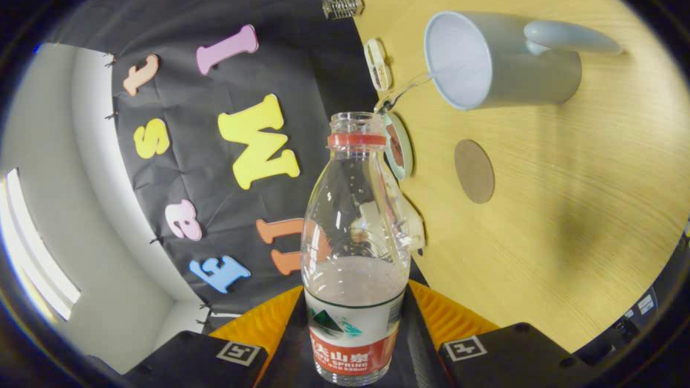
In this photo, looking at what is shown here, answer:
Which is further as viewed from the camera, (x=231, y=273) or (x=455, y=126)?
(x=231, y=273)

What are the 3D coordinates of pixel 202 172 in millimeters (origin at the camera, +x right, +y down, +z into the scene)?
(-608, -97, 878)

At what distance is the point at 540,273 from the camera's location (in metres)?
0.188

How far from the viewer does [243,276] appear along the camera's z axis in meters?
1.015

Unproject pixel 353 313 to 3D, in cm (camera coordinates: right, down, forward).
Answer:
(0.4, 6.2, 9.4)

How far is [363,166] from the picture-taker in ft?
0.339

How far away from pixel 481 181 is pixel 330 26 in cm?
87.1

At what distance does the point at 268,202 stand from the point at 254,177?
0.127 metres

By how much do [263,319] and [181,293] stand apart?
1561 millimetres

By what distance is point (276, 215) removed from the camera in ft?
3.056

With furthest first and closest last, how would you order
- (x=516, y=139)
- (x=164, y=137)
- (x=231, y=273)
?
(x=231, y=273) > (x=164, y=137) > (x=516, y=139)

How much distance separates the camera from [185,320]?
3.572 feet

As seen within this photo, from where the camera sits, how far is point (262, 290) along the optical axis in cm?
102.7

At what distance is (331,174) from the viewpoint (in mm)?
106

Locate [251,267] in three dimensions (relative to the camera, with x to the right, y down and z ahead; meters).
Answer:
(-0.433, 0.393, 0.999)

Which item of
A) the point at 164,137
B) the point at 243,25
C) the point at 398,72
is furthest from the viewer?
the point at 164,137

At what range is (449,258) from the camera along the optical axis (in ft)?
1.591

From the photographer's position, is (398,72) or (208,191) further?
(208,191)

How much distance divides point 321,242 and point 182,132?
1.046 meters

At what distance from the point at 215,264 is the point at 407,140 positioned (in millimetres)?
1073

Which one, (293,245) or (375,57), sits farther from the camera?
(293,245)

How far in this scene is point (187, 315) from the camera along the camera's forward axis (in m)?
1.121

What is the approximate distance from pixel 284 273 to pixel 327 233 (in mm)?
1016
